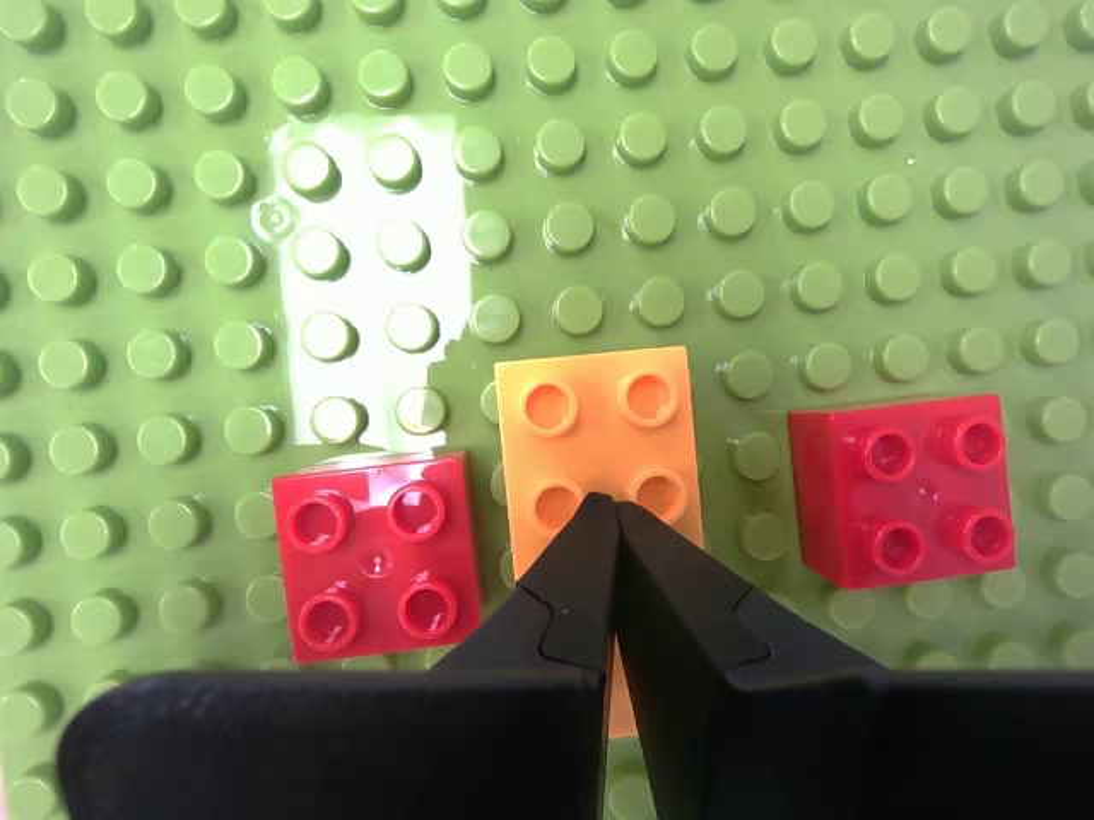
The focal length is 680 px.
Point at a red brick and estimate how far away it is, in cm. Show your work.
Location: (376, 550)
Opposite edges: (368, 460), (391, 652)
Span in pixels = √((391 − 368)² + (652 − 460)²) = 193 px
Real span ≈ 2.9 cm
Depth = focal length × real span ÷ span in pixels = 680 × 2.9 ÷ 193 = 10.2 cm
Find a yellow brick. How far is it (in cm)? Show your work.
Location: (599, 419)
Opposite edges: (505, 469), (694, 452)
Span in pixels = √((694 − 505)² + (469 − 452)²) = 190 px
Real span ≈ 2.9 cm
Depth = focal length × real span ÷ span in pixels = 680 × 2.9 ÷ 190 = 10.4 cm
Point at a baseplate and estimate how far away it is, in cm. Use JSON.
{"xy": [770, 171], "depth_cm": 11.4}
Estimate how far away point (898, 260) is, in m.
0.114
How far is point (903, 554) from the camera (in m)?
0.102
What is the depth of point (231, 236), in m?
0.112
